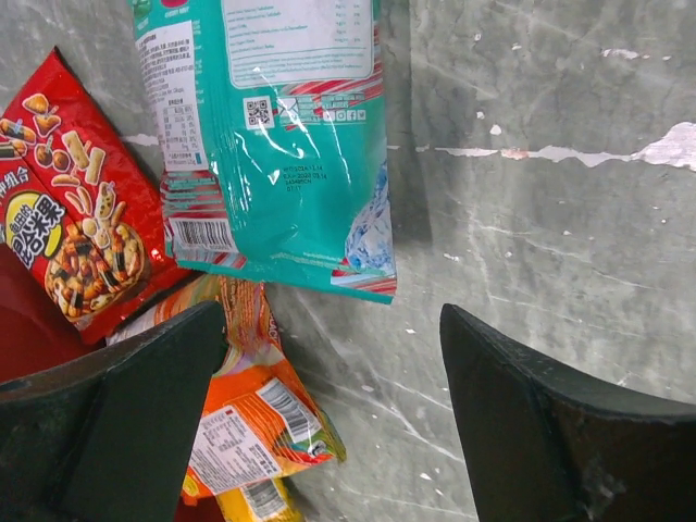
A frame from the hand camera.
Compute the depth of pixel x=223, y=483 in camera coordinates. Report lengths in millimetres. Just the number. 256
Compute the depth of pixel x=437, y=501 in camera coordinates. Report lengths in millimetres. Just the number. 260
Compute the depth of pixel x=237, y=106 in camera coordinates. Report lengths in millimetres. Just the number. 172
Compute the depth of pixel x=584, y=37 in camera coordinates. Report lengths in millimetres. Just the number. 152
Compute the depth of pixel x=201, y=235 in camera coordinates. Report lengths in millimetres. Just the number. 208
